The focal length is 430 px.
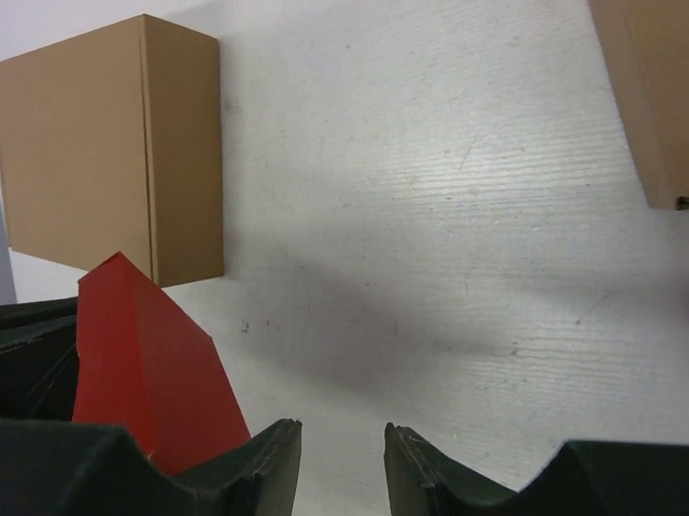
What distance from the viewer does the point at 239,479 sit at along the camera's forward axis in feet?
0.218

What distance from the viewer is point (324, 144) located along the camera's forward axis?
27.0cm

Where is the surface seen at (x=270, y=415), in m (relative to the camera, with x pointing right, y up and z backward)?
(-0.057, -0.127, -0.336)

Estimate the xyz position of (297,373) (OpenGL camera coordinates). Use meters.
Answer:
(-0.033, -0.086, -0.312)

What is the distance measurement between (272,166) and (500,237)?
161 millimetres

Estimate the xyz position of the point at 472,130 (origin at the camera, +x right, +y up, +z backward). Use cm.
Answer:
(6.7, 6.5, -21.8)

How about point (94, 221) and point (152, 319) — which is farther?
point (94, 221)

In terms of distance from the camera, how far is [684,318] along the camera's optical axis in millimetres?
180

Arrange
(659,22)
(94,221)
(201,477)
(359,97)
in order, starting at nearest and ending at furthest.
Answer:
(201,477), (659,22), (359,97), (94,221)

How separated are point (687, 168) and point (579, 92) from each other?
0.082 metres

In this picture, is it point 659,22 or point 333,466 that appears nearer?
point 659,22

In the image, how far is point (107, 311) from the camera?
17.8cm

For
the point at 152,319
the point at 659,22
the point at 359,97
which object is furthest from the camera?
the point at 359,97

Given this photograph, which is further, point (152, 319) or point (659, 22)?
point (152, 319)

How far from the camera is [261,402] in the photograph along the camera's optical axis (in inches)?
13.39

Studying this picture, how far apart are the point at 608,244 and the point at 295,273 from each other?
0.189 meters

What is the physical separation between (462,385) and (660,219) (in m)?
0.128

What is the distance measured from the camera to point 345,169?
26.4cm

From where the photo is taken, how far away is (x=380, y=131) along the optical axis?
0.809 feet

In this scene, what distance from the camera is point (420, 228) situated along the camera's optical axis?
0.792 feet

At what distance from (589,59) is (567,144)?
1.45 inches

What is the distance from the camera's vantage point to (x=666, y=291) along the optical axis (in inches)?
7.15

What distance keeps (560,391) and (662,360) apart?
47 mm
